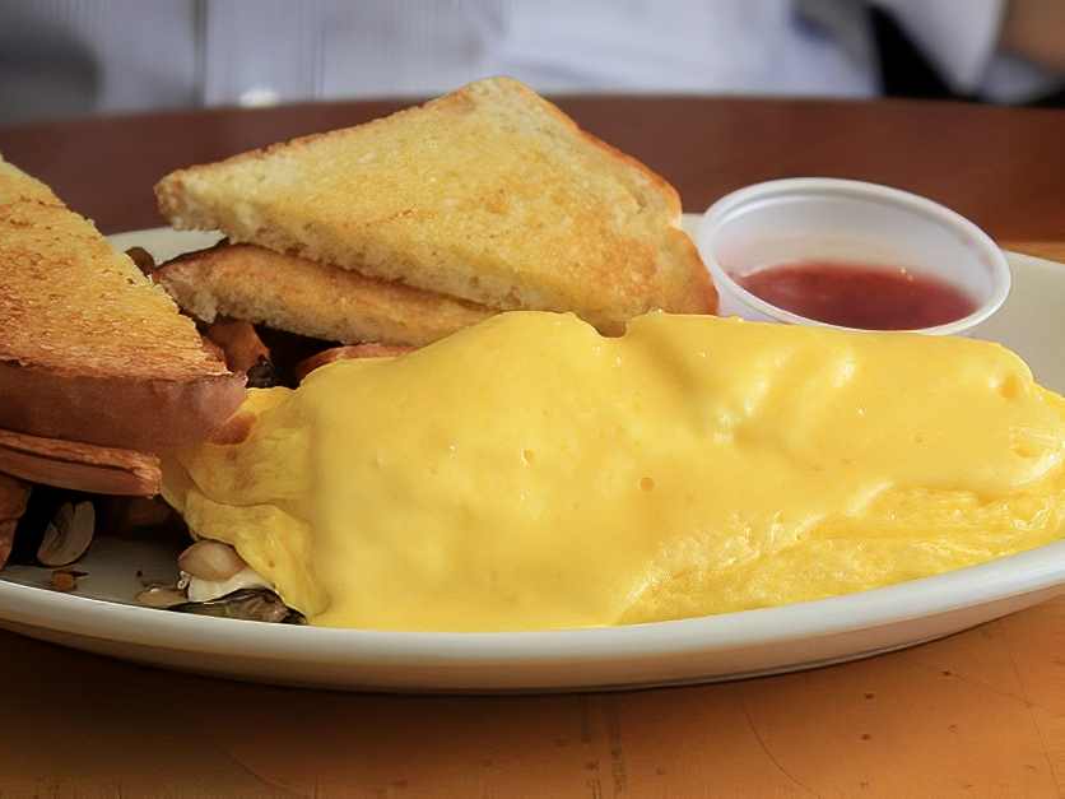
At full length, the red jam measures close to 53 millimetres.
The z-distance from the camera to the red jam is 502 millimetres.
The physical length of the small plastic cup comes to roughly 70 millimetres.
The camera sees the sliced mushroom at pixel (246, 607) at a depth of 414 millimetres.
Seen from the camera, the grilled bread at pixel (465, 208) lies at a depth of 495 millimetres.
